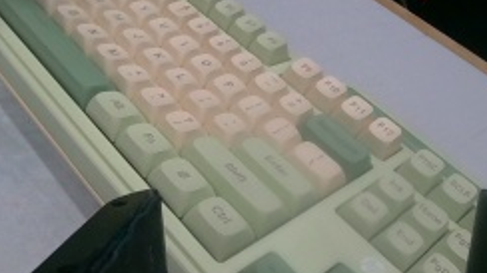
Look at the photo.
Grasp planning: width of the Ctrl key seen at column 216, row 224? Around 2.2 centimetres
